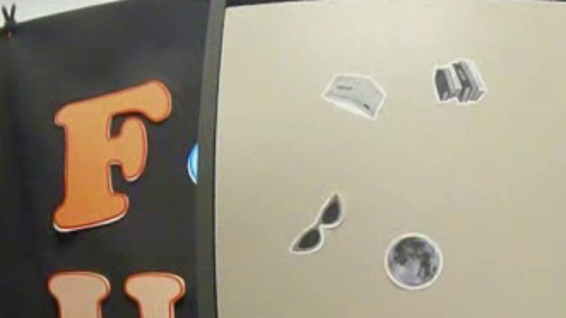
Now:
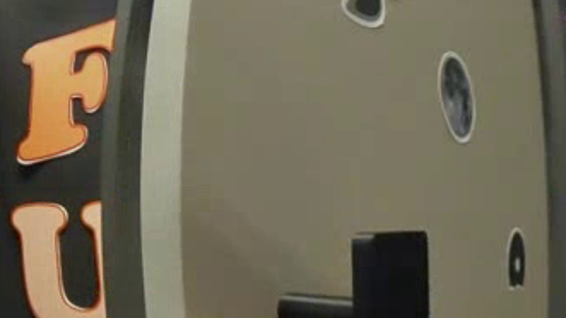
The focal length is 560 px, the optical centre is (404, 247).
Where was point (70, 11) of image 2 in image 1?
[105, 70]
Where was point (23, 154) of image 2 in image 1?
[59, 221]
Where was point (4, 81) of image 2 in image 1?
[35, 142]
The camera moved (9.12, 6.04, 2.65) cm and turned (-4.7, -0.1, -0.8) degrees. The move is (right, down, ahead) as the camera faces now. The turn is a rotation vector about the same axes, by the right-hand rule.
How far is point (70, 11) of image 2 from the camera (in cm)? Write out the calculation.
Match in image 1: (105, 70)
Lens distortion: too large to triangulate
Depth: about 91.6 cm
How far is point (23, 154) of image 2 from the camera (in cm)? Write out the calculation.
Match in image 1: (59, 221)
Lens distortion: too large to triangulate
Depth: about 90.2 cm
